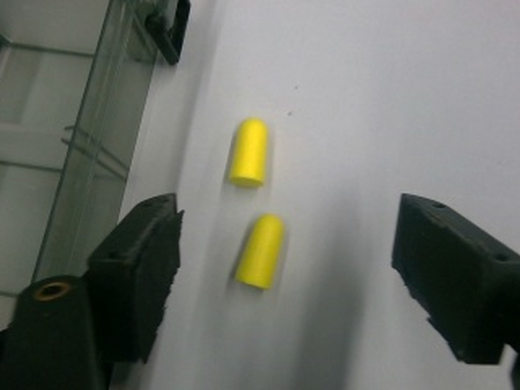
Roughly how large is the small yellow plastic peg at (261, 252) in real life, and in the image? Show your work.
Real size ≈ 2.5 cm
Endpoints: (251, 285), (275, 214)
Apparent size = √((275 − 251)² + (285 − 214)²) = 75 px
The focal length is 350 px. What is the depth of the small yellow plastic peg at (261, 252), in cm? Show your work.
Depth = focal length × real size / apparent size = 350 × 2.5 / 75 = 11.7 cm
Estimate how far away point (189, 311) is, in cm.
12.3
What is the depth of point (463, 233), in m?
0.073
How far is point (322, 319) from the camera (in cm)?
12.2
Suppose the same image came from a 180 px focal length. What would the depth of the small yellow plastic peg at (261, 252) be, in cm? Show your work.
Depth = focal length × real size / apparent size = 180 × 2.5 / 75 = 6.0 cm
